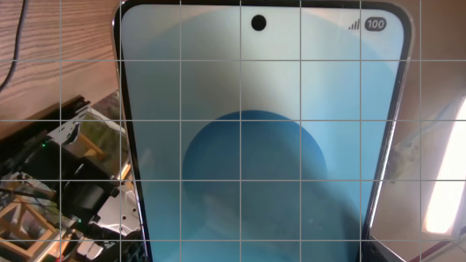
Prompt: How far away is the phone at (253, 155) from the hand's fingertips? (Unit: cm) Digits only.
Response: 3.7

